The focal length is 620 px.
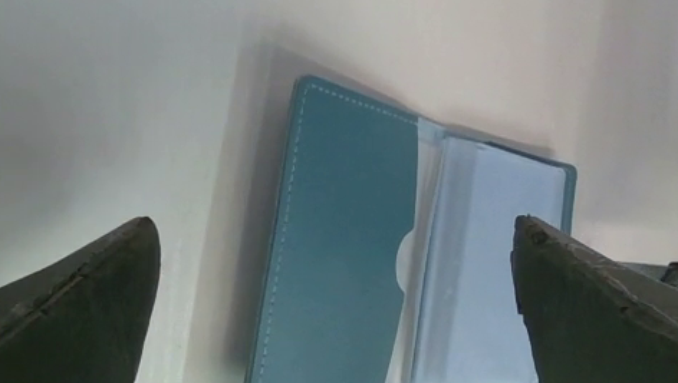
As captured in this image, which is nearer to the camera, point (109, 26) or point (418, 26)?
point (109, 26)

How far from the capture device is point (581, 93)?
0.997 ft

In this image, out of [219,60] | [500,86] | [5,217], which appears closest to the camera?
[5,217]

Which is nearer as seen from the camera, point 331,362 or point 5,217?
point 5,217

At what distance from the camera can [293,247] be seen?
188 mm

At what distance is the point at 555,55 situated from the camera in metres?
0.289

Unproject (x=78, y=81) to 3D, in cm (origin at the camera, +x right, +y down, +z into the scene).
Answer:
(-6.8, -2.9, 16.0)

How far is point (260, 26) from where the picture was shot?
192 mm

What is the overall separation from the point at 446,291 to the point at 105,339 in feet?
0.476

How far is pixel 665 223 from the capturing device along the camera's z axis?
0.363 meters

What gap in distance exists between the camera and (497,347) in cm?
25.0

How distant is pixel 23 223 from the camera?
15.4 cm

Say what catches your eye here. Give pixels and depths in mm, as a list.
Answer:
- card holder (346, 244): 201 mm

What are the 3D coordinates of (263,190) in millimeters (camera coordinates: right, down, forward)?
(-24, -1, 196)

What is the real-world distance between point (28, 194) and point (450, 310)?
151 mm

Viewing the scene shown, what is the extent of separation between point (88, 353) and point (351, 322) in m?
0.108

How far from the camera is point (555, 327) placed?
0.123 metres
